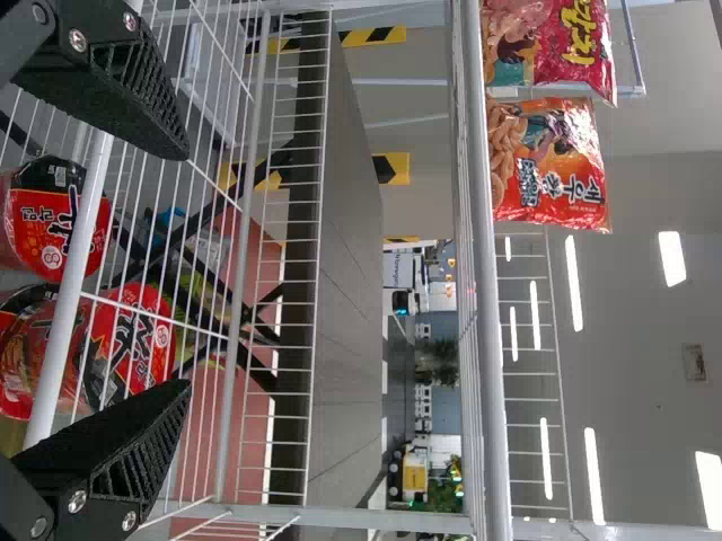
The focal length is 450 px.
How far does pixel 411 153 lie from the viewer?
174.5cm

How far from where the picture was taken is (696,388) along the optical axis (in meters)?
2.129

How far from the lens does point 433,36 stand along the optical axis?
5.879ft
